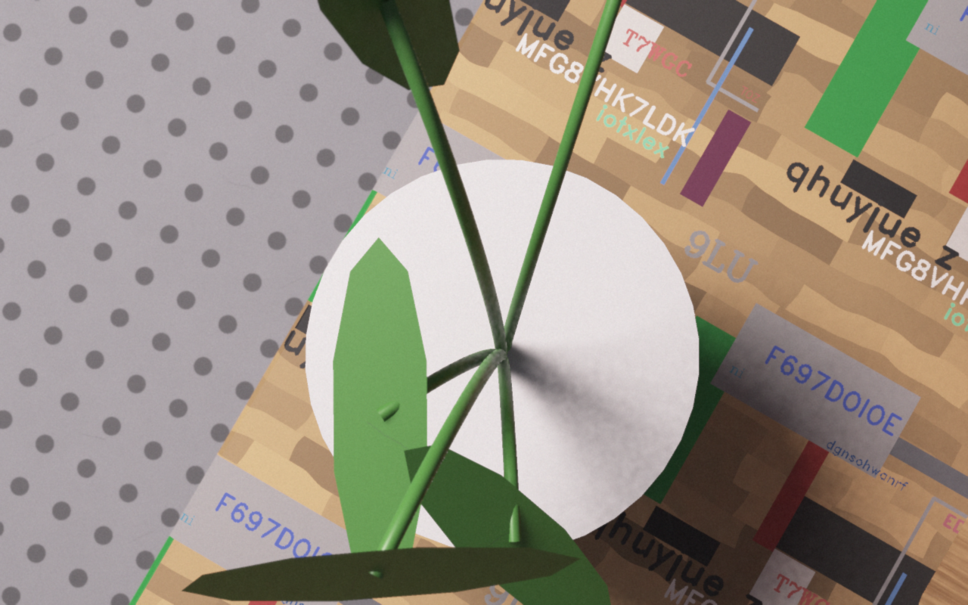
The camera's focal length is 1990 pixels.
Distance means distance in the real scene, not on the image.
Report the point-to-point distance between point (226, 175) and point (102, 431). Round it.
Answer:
20 centimetres
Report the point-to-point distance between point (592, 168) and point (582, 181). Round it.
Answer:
12 centimetres
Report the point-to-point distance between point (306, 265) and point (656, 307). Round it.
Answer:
74 centimetres
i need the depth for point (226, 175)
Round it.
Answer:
138 centimetres
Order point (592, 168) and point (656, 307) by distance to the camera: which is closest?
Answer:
point (656, 307)
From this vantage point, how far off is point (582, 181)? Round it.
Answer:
66 centimetres
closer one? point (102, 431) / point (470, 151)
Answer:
point (470, 151)
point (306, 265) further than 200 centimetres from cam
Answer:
no
